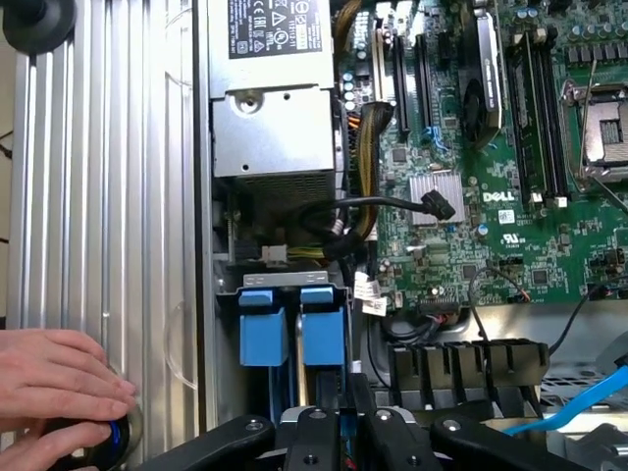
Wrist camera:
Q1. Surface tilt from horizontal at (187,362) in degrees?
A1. 0 deg

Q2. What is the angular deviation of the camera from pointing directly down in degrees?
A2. 8 deg

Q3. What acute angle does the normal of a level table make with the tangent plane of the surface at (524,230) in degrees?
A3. 88 deg

